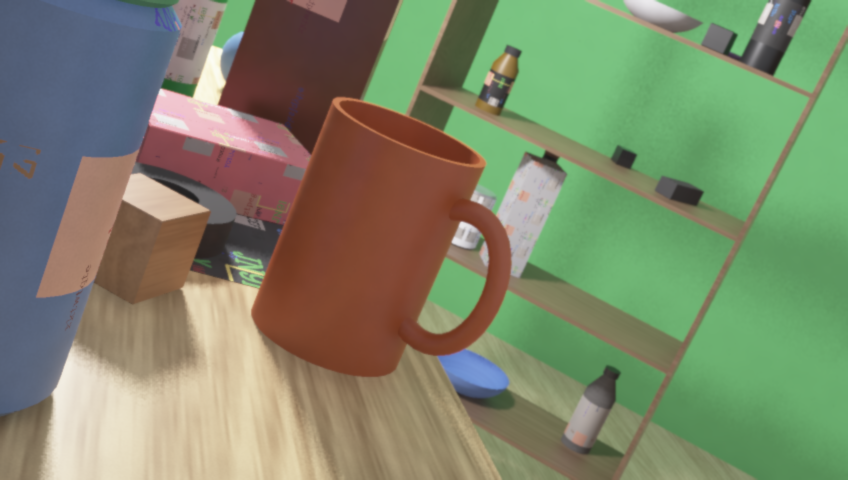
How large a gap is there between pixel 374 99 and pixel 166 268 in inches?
111.00

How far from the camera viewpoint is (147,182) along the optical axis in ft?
1.538

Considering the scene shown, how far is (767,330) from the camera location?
9.512 ft

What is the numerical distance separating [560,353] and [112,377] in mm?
2799

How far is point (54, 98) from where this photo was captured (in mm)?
286

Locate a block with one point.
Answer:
(151, 241)

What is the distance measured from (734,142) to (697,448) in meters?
0.860

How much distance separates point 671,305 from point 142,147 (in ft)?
8.443

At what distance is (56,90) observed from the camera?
0.937 feet

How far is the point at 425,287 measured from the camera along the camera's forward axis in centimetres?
46.9

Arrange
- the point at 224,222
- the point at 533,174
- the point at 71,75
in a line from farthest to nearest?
the point at 533,174, the point at 224,222, the point at 71,75

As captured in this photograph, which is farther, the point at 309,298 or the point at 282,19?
the point at 282,19

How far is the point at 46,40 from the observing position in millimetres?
279

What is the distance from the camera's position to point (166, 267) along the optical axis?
0.454m

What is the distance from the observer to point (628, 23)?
115.68 inches

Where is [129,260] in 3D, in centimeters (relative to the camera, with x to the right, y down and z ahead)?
(-12.1, 0.8, 43.9)

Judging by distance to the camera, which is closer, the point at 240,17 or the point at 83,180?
the point at 83,180

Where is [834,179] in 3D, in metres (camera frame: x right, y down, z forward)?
(1.076, -0.159, 2.793)
